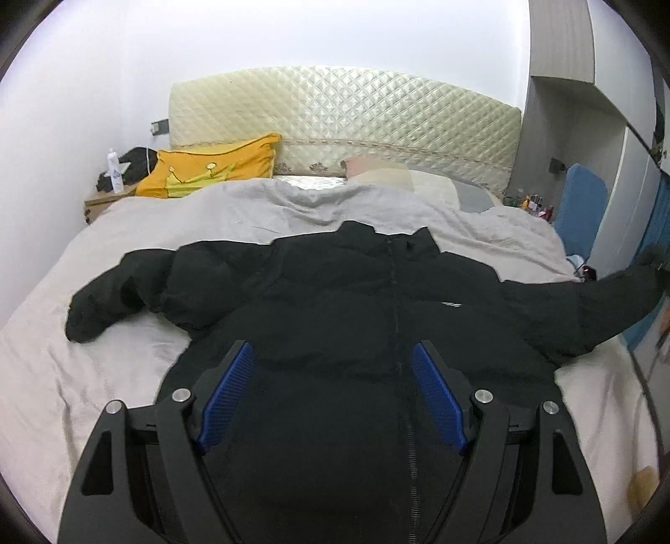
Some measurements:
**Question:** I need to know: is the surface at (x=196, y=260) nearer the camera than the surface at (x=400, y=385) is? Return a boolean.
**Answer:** False

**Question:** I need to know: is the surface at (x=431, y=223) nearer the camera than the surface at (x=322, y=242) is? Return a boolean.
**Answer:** False

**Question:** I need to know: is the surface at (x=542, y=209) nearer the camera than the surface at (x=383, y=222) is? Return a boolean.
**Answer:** False

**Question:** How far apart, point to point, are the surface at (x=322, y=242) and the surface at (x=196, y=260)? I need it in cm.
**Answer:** 22.6 centimetres.

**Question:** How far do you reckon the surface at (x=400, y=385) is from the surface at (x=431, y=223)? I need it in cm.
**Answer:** 49.9 centimetres.

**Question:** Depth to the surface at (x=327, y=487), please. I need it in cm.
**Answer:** 16.8 centimetres.

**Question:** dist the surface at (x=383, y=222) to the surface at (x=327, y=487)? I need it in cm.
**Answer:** 59.7 centimetres.

